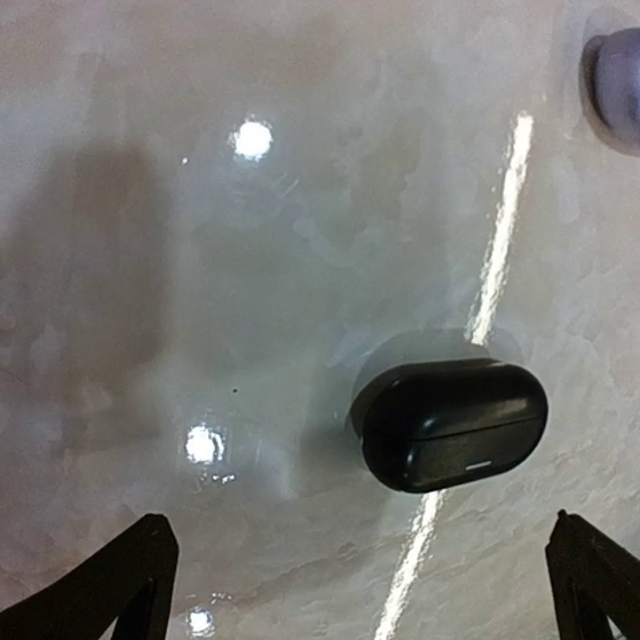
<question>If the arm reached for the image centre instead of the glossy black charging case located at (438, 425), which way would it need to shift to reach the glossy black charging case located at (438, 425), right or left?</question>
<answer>Right</answer>
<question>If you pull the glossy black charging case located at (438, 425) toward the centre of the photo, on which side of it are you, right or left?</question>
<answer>Left</answer>
